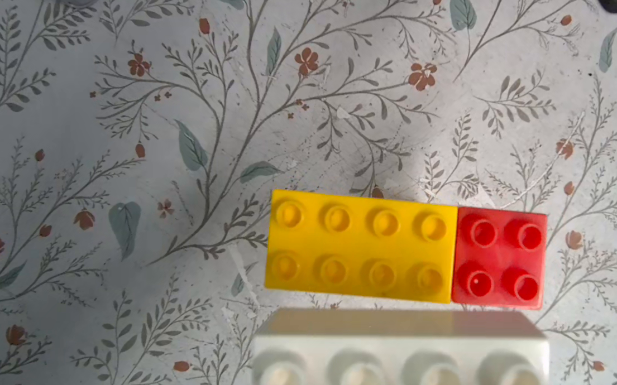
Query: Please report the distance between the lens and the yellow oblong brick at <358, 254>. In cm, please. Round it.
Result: 13
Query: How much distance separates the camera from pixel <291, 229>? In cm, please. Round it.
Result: 13
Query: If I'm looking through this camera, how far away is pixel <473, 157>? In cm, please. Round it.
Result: 23
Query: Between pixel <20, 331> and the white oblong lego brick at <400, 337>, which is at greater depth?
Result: pixel <20, 331>
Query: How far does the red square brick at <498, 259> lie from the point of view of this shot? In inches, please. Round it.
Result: 5
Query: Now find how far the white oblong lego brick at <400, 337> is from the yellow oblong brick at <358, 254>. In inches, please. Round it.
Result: 2
